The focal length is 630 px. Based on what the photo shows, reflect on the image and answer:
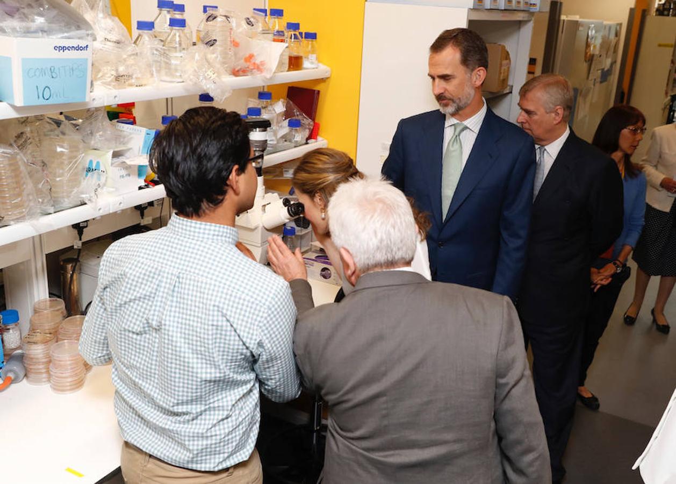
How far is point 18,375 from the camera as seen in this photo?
1.98m

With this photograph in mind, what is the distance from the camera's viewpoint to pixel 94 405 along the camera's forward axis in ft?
6.21

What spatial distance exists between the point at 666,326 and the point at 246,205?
161 inches

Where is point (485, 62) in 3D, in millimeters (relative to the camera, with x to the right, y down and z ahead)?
(560, -682, 2406)

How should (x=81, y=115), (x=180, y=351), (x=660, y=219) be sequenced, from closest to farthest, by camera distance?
1. (x=180, y=351)
2. (x=81, y=115)
3. (x=660, y=219)

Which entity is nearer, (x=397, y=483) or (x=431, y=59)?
(x=397, y=483)

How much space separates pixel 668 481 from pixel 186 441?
3.21 feet

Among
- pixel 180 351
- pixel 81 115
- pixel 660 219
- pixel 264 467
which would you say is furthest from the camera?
pixel 660 219

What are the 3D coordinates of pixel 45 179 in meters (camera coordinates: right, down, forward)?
(-0.83, -0.18, 1.80)

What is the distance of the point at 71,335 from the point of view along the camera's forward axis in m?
2.06

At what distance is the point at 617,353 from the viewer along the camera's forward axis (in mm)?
4211

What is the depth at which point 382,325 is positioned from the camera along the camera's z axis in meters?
1.32

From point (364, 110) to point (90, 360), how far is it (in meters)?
1.89

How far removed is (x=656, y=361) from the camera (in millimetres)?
4148

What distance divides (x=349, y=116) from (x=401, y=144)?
0.68 metres

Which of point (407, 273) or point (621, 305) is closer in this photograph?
point (407, 273)

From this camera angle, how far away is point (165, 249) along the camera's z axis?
136 centimetres

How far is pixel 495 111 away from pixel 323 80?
970mm

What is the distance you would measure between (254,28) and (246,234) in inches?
34.0

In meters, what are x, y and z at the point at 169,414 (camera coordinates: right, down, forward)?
(-0.38, 0.38, 1.42)

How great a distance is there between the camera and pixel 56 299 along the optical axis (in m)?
2.13

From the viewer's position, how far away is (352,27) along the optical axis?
2.97 m

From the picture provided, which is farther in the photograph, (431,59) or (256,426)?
(431,59)
